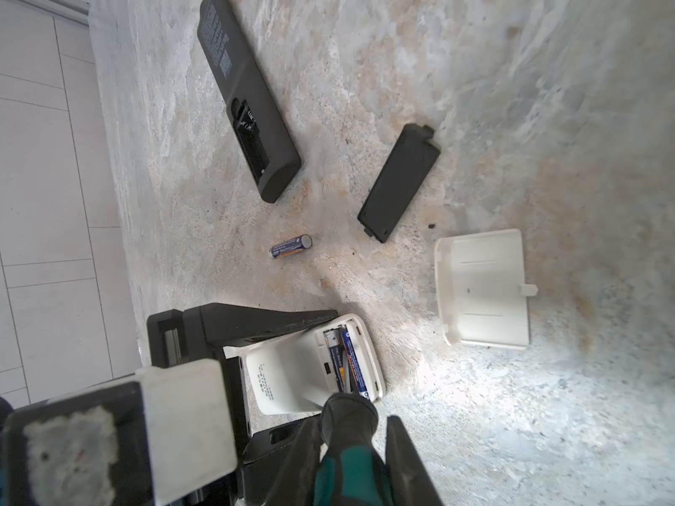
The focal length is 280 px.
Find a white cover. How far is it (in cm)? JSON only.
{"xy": [481, 289], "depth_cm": 13.1}
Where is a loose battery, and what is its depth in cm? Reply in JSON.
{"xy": [291, 247], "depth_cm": 20.7}
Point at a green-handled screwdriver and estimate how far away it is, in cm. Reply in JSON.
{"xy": [349, 474], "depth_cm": 6.6}
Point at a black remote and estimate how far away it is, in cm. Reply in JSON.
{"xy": [247, 95], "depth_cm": 20.6}
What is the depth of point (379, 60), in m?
0.152
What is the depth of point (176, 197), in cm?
35.9
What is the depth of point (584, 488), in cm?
11.6
